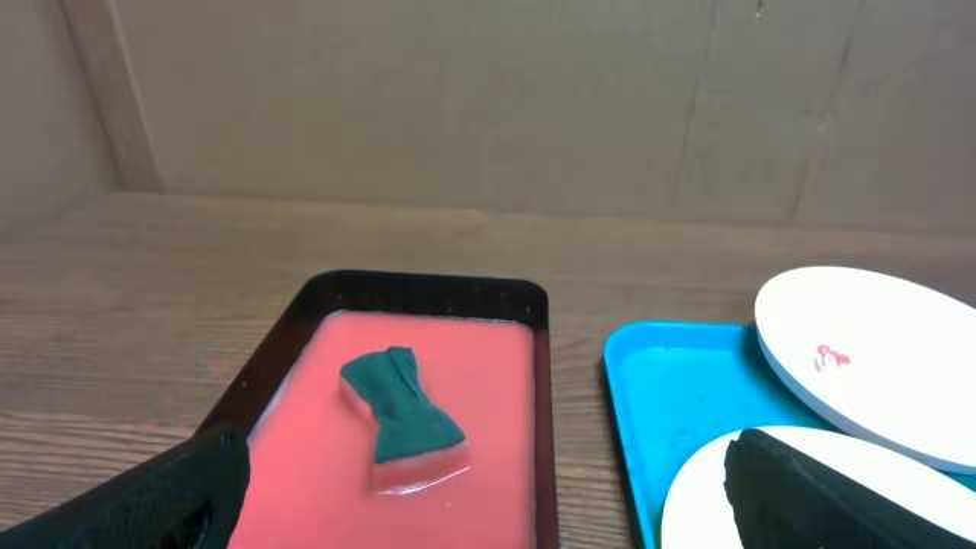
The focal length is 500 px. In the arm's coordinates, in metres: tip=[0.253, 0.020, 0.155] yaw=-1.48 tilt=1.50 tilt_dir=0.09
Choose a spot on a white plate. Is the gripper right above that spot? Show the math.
White plate: pixel (877, 359)
Spot straight below the gripper: below the picture
Offset right in the picture ≈ 0.288 m
Offset up in the picture ≈ 0.215 m
Picture right, in the arm's axes = (cos(yaw), sin(yaw)) = (cos(-1.48), sin(-1.48)) = (0.091, -0.996)
Picture up, in the arm's axes = (-sin(yaw), cos(yaw)) = (0.996, 0.091)
Move = offset right * picture right + offset up * picture up = 0.288 * (0.091, -0.996) + 0.215 * (0.996, 0.091) = (0.240, -0.267) m
New position = tip + move = (0.253, 0.020) + (0.240, -0.267) = (0.493, -0.247) m
Length of the move = sqrt(0.240^2 + (-0.267)^2) = 0.359 m
Lined up (within 0.02 m)? 0.359 >= 0.02, so no
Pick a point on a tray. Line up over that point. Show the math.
Tray: pixel (670, 398)
Spot straight below the gripper: below the picture
Offset right in the picture ≈ 0.128 m
Offset up in the picture ≈ 0.183 m
Picture right, in the arm's axes = (cos(yaw), sin(yaw)) = (cos(-1.48), sin(-1.48)) = (0.091, -0.996)
Picture up, in the arm's axes = (-sin(yaw), cos(yaw)) = (0.996, 0.091)
Move = offset right * picture right + offset up * picture up = 0.128 * (0.091, -0.996) + 0.183 * (0.996, 0.091) = (0.194, -0.111) m
New position = tip + move = (0.253, 0.020) + (0.194, -0.111) = (0.447, -0.091) m
Length of the move = sqrt(0.194^2 + (-0.111)^2) = 0.224 m
Already lined up (within 0.02 m)? 0.224 >= 0.02, so no
